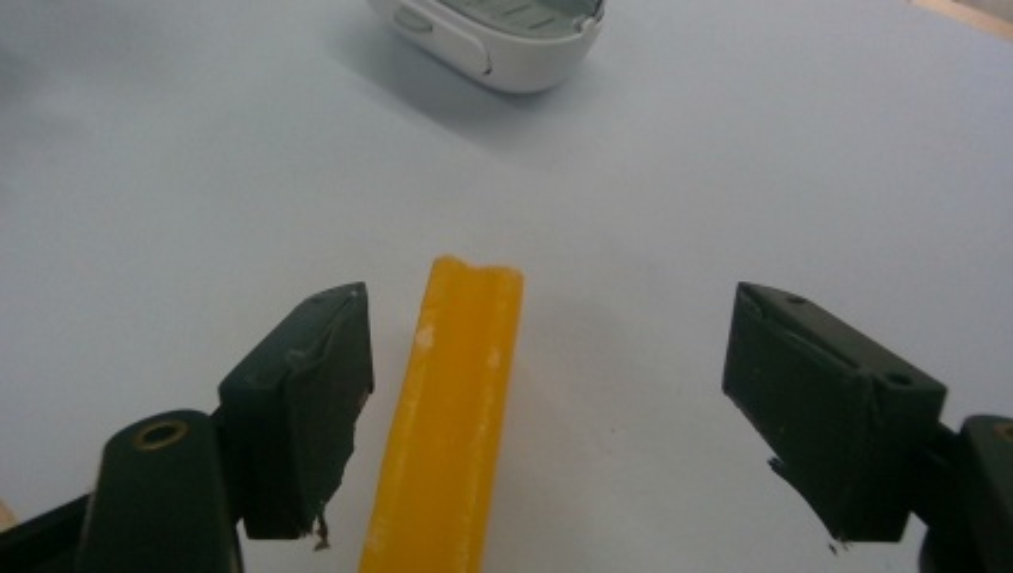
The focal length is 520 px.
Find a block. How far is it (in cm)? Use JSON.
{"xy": [447, 411], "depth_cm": 13.5}
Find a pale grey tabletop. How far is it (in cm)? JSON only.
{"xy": [741, 180], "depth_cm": 25.8}
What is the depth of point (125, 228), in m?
0.235
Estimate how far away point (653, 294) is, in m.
0.228
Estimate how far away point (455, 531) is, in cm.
12.3
